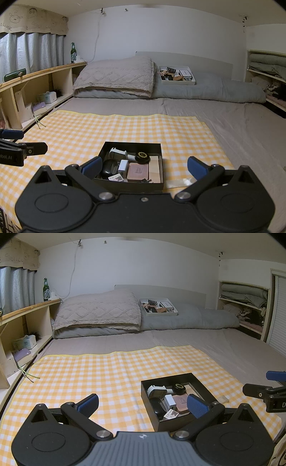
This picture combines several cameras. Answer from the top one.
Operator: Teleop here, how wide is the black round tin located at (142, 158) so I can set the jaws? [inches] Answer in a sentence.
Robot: A gripper closing on the black round tin located at (142, 158) needs an opening of about 2.0 inches.
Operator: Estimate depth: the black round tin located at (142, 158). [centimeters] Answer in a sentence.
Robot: The distance between the lens and the black round tin located at (142, 158) is 42.3 centimeters.
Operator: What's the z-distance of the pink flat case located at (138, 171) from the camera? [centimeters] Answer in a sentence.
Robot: The distance from the camera to the pink flat case located at (138, 171) is 39.7 centimeters.
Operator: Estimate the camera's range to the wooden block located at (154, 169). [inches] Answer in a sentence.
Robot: From where the picture was taken, the wooden block located at (154, 169) is about 15.8 inches away.
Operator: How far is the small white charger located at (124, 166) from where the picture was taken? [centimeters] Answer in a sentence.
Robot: The range from the camera to the small white charger located at (124, 166) is 39.2 centimeters.
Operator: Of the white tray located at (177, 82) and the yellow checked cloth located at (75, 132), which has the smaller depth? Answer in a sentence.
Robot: Out of the white tray located at (177, 82) and the yellow checked cloth located at (75, 132), closest to the camera is the yellow checked cloth.
